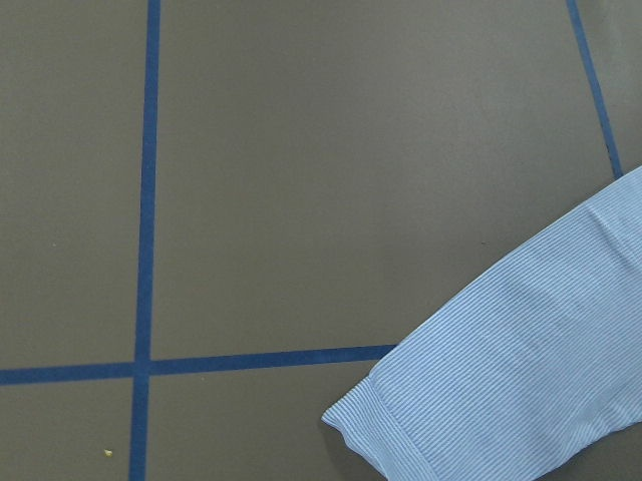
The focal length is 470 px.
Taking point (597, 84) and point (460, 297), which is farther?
point (597, 84)

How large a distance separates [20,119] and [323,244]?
0.782ft

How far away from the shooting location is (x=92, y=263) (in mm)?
319

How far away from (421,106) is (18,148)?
314mm

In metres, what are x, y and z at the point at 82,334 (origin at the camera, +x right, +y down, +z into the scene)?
(-0.156, 0.060, 0.305)

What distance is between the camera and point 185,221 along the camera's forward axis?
0.338 m

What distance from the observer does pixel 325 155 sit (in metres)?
0.371

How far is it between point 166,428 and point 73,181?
18.3cm

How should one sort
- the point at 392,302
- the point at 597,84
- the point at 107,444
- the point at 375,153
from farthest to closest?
the point at 597,84 > the point at 375,153 > the point at 392,302 > the point at 107,444

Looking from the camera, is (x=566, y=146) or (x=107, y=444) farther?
(x=566, y=146)

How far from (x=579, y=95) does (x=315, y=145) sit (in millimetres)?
259

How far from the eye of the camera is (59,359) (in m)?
0.299

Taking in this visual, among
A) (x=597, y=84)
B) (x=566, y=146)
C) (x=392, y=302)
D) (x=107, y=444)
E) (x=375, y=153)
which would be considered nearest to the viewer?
(x=107, y=444)

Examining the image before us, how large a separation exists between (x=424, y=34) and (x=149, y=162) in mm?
267

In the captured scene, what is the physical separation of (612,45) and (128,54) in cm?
45.1

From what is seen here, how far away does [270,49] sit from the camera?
15.36 inches

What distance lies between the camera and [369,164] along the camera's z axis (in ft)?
1.233

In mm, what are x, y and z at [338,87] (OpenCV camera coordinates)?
(14, -130, 391)

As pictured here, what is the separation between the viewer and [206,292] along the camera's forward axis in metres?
0.327

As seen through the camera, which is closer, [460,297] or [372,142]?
[460,297]

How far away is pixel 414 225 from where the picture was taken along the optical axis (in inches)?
14.47

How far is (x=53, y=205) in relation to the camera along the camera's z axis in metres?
0.325

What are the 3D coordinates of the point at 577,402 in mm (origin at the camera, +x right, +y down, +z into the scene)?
(188, 117, 343)
